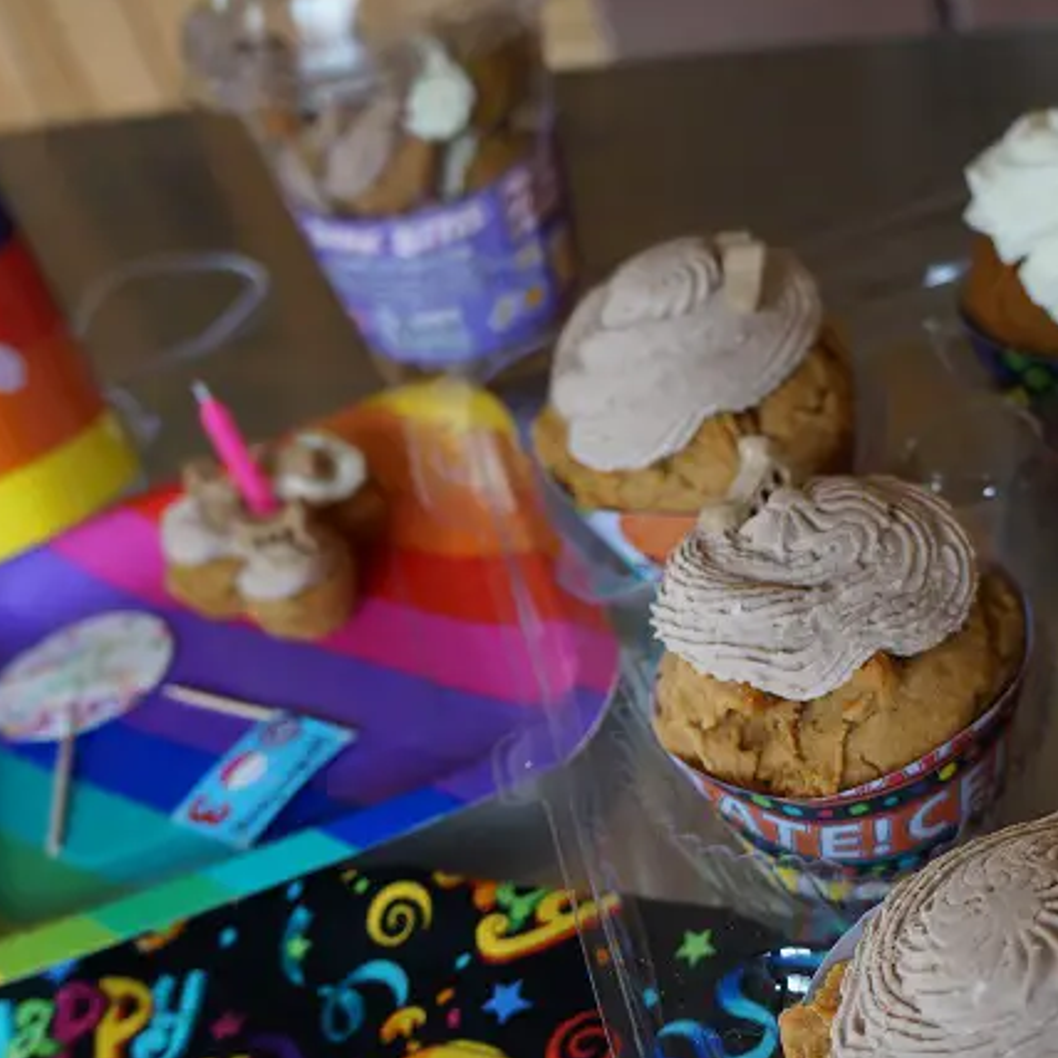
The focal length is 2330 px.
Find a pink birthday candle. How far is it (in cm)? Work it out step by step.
Position in the image: (234, 452)
Edge pixels: (194, 382), (268, 514)
Size in pixels = sqrt((268 - 194)**2 + (514 - 382)**2) = 151 px
Physical size ~ 3.2 cm
Distance = focal length * physical size / size in pixels = 2330 * 3.2 / 151 = 49.4 cm
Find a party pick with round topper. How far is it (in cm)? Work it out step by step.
Position in the image: (78, 690)
Edge pixels: (33, 742), (144, 613)
Size in pixels = sqrt((144 - 33)**2 + (742 - 613)**2) = 170 px
Physical size ~ 3.8 cm
Distance = focal length * physical size / size in pixels = 2330 * 3.8 / 170 = 52.1 cm
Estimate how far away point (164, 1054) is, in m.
0.42
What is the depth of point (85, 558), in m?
0.54
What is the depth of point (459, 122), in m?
0.51
